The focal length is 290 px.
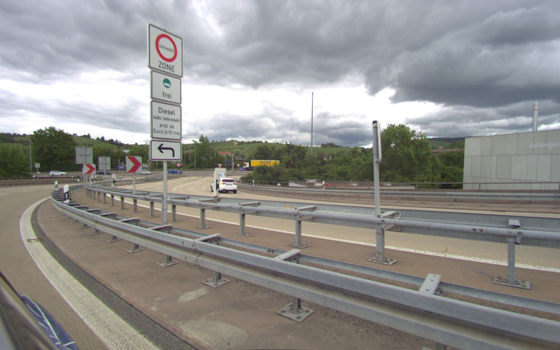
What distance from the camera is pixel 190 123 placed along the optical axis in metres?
6.35

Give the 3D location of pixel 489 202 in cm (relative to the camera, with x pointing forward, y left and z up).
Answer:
(1456, -1070, -139)

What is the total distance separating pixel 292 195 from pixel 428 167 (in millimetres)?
44834

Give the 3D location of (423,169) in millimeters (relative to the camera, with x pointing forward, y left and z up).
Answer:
(59351, -30212, 999)

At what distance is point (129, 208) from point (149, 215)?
2.60 metres

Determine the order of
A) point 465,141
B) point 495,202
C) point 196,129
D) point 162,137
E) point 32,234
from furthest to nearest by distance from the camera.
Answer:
point 465,141
point 495,202
point 32,234
point 196,129
point 162,137

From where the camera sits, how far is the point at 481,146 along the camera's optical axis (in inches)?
2393

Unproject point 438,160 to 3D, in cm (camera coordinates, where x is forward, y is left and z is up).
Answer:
(6196, -3459, 277)

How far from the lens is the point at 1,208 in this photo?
14382mm

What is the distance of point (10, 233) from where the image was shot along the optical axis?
7837 millimetres

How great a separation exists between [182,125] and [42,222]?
6995 mm

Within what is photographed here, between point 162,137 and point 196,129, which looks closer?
point 162,137

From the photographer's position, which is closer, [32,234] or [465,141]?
[32,234]

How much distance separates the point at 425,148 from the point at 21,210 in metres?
62.8

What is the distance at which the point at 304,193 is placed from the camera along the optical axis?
24367 millimetres

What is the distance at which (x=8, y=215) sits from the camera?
454 inches

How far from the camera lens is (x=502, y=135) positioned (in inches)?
2202

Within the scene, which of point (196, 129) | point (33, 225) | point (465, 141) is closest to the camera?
point (196, 129)

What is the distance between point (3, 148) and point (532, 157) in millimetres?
109164

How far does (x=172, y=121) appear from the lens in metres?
6.12

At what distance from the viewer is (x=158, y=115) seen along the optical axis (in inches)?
231

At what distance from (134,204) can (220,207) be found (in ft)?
23.9
